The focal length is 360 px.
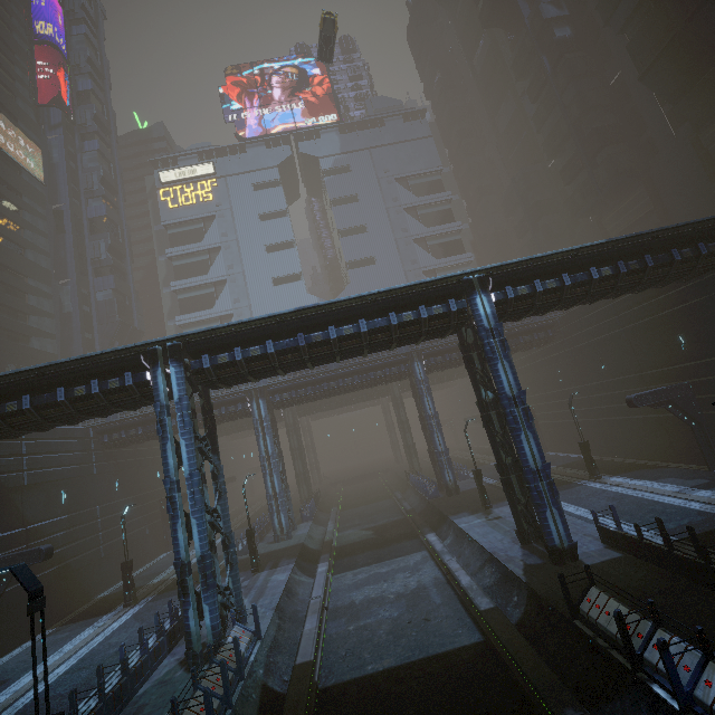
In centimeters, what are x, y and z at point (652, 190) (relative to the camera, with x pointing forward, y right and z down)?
(3494, 2888, -1632)

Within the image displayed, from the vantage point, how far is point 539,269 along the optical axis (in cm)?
1577

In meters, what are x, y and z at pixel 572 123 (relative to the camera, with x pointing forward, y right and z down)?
(38.81, 23.35, -25.41)

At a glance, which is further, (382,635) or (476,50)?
(476,50)

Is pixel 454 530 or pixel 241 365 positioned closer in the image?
pixel 241 365

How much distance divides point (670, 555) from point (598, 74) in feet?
156

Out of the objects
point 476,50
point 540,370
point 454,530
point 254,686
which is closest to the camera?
point 254,686

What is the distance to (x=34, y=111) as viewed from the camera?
53.3 m

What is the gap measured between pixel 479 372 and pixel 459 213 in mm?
57030

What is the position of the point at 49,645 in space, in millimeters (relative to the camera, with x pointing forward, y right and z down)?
(18297, -15752, 14723)

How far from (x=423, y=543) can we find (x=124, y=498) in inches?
985

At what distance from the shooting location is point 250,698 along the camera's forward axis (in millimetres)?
11031

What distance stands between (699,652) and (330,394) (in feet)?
82.1

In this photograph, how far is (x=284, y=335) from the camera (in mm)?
15258

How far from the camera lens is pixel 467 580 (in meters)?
15.0

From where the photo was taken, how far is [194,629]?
12781 millimetres

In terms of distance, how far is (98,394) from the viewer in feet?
47.4

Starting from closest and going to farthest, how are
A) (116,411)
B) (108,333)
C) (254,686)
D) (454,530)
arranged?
(254,686), (116,411), (454,530), (108,333)

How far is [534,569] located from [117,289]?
60696 mm

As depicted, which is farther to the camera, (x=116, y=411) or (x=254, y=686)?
(x=116, y=411)

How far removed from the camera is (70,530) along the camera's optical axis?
2398 centimetres

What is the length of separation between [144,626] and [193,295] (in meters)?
49.6

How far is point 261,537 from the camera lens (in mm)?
29625
